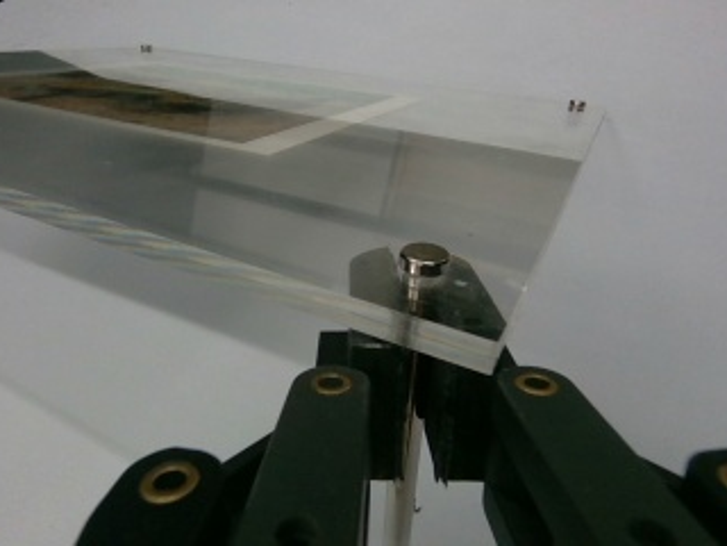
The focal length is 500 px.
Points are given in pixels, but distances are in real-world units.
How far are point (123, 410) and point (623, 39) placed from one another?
13.34 inches

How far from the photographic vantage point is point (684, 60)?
0.281m

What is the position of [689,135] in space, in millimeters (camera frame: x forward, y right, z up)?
(239, 158, 67)

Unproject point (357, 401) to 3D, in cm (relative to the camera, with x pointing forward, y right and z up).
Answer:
(6.8, -0.1, -1.8)

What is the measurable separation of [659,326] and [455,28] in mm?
253

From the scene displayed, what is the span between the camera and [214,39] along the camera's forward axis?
0.380m

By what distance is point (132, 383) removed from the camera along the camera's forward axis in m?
0.187

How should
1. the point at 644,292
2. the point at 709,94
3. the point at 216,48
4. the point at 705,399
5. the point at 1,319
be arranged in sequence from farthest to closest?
the point at 216,48, the point at 709,94, the point at 1,319, the point at 644,292, the point at 705,399

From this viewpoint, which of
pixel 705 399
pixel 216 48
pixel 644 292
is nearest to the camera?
pixel 705 399

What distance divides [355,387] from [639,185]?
203mm

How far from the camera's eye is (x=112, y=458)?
6.60 inches

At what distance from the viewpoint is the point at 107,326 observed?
0.207 meters

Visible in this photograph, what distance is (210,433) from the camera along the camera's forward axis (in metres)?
0.170

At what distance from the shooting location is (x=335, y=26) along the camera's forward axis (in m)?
0.366

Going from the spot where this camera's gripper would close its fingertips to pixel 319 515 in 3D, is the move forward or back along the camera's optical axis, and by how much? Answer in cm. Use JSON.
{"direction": "back", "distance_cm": 6.5}

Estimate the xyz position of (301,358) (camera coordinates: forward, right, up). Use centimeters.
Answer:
(18.5, -2.3, -3.2)

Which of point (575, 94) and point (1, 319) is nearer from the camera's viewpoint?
point (1, 319)

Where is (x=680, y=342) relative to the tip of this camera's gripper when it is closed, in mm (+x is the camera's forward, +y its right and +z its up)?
(58, 101, -18)

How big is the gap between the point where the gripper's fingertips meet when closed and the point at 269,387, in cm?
8.6

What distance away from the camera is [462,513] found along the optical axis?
0.473ft

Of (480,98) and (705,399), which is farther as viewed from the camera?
(480,98)

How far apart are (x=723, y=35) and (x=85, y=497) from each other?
1.302 feet

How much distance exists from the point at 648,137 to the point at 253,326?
209 mm

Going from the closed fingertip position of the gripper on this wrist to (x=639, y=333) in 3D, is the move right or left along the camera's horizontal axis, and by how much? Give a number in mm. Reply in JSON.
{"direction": "right", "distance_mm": 89}

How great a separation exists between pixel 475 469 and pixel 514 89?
0.834 ft

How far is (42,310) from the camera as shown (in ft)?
0.712
